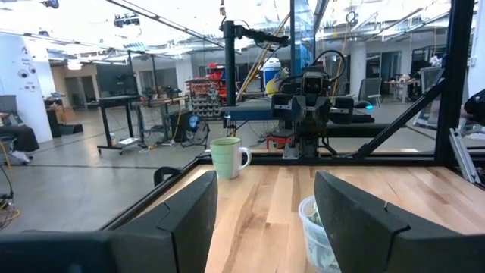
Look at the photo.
Query: how far the container located at (320, 256) from gripper fingers
Answer in centimetres. Digits only.
Result: 25.5
